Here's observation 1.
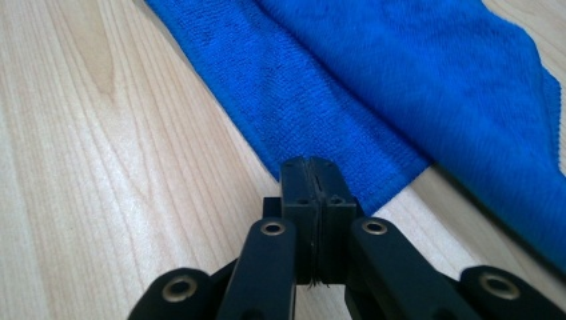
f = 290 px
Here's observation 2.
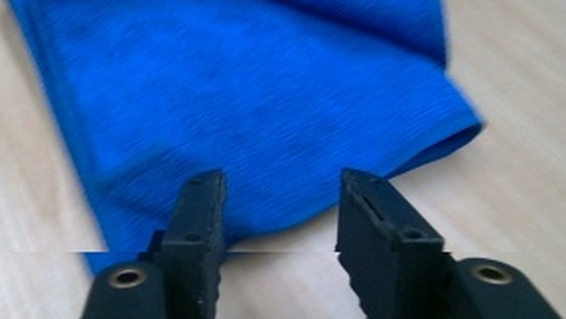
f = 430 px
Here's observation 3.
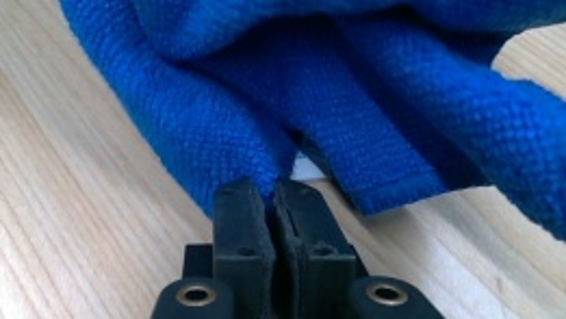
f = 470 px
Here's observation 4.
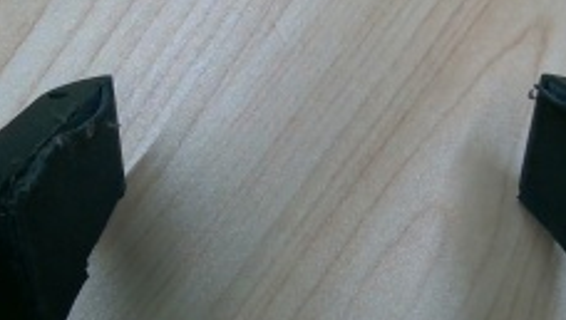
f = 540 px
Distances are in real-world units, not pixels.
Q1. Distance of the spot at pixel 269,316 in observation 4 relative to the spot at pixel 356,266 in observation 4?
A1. Roughly 0.7 inches.

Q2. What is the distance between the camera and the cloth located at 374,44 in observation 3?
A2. Roughly 3.3 inches from the viewpoint.

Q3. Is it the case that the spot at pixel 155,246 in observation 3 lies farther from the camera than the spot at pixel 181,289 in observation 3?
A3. yep

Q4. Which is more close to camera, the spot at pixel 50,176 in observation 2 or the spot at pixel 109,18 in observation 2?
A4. Closer: the spot at pixel 50,176 in observation 2

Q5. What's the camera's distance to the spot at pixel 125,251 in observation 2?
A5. Depth: 5.0 inches.

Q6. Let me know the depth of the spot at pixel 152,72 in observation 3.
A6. It's 3.7 inches away.

